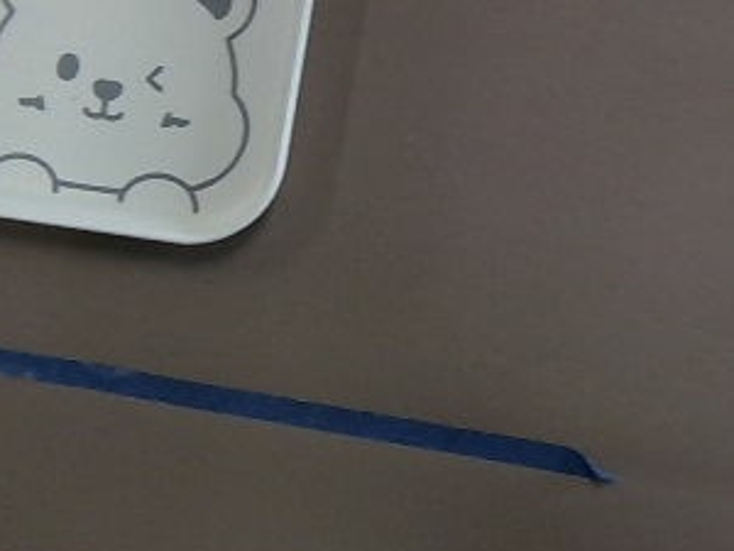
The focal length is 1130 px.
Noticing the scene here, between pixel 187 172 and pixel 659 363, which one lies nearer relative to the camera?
pixel 659 363

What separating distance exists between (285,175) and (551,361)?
0.12 m

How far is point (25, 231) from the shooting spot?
447mm

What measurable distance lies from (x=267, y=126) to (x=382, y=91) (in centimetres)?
4.5

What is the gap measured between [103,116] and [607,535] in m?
0.24

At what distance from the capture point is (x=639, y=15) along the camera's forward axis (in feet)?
1.35

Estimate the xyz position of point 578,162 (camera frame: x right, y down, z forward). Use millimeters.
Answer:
(79, -42, 414)

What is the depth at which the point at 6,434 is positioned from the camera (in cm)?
44.7

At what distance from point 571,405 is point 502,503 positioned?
4.3cm

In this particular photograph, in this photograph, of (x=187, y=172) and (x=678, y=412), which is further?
(x=187, y=172)

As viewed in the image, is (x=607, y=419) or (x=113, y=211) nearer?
(x=607, y=419)

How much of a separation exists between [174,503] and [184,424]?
29mm

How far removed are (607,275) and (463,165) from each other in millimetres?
68

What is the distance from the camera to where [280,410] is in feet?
1.41

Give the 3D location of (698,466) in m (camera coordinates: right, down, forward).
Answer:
(0.120, 0.069, 0.405)

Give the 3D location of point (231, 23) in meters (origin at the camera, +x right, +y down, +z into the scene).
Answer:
(-0.052, -0.097, 0.435)

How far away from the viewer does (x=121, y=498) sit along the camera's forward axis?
439mm

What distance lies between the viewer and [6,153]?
0.45m

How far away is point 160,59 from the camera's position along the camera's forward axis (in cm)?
43.9

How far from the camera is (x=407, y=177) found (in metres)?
0.42

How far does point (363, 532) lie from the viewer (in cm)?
42.4
